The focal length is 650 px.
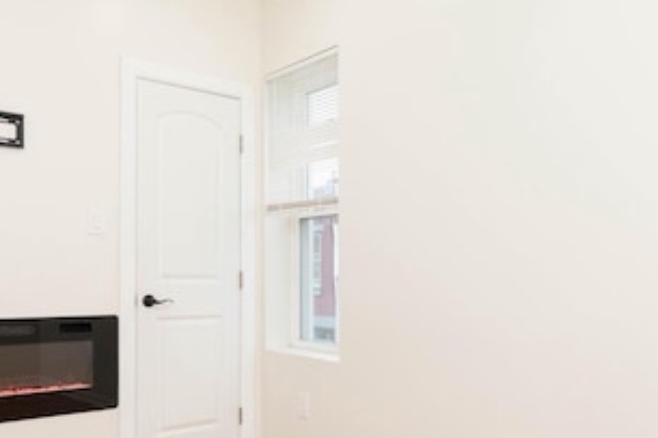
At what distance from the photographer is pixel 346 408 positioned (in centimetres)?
319

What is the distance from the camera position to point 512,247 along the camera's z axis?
2.58 metres

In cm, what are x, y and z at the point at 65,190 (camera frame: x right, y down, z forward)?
(-127, -13, 302)

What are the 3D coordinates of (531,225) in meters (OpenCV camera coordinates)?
(0.74, 0.04, 2.53)

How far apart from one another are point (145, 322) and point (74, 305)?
40 cm

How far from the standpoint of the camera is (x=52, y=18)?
10.1 ft

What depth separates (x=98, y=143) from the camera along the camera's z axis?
3.16 meters

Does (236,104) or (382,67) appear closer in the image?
(382,67)

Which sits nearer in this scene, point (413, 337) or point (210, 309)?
point (413, 337)

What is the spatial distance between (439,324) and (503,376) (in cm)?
36

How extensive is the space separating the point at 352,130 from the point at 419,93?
1.39ft

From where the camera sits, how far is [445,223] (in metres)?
2.83

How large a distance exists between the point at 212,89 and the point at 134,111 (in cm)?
51

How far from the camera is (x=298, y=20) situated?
3669 millimetres

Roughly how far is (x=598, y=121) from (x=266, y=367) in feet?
7.15

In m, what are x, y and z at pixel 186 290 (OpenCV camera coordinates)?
(-0.78, 0.39, 3.44)

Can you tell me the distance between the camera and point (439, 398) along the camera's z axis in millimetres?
2782

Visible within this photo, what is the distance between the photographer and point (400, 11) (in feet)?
10.2

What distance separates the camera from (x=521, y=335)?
2517 millimetres

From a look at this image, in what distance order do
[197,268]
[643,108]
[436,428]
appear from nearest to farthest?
[643,108], [436,428], [197,268]

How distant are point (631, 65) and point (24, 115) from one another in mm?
2464

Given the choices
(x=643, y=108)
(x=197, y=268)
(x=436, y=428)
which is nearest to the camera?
(x=643, y=108)

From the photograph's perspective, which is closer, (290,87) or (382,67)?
(382,67)
